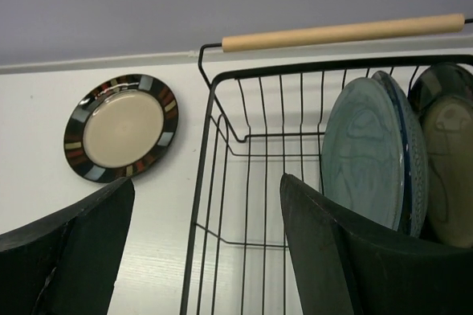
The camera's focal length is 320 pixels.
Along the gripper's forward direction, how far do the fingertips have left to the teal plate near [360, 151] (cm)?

I'd say 13.3 centimeters.

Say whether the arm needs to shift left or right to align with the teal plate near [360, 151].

For the teal plate near [360, 151], it's right.

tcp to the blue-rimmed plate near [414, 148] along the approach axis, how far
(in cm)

Something like 7.5 centimeters.

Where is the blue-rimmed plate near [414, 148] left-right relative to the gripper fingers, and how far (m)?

0.163 meters right, more or less.

